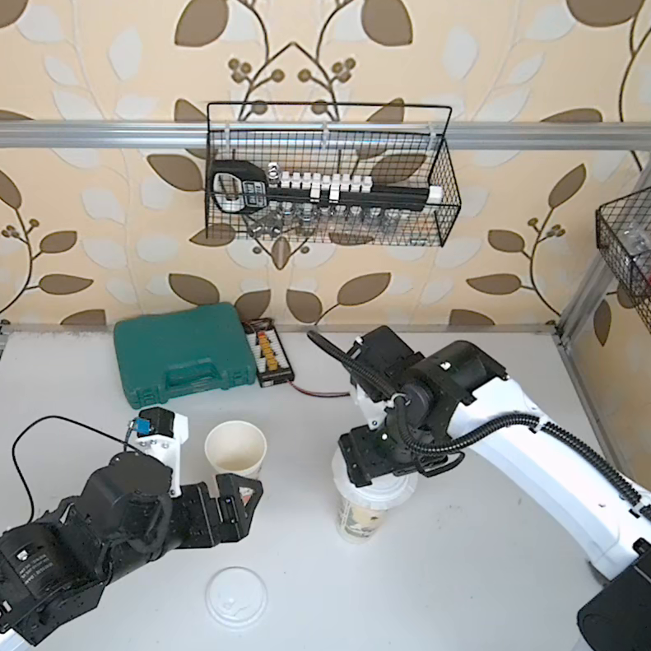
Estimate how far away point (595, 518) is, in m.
0.470
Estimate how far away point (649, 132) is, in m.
0.938
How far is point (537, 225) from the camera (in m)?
1.090
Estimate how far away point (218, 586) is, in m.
0.894
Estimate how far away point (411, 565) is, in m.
0.931
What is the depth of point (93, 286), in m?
1.195
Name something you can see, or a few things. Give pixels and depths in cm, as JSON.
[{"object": "black screwdriver bit box", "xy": [263, 328], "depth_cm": 122.5}, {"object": "black handled scissors", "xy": [239, 185], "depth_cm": 85.2}, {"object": "clear plastic lid", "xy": [236, 597], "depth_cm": 87.7}]
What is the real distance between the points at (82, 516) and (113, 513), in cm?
3.5
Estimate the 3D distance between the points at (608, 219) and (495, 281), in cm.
31.4
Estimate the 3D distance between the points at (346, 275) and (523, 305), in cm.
37.4
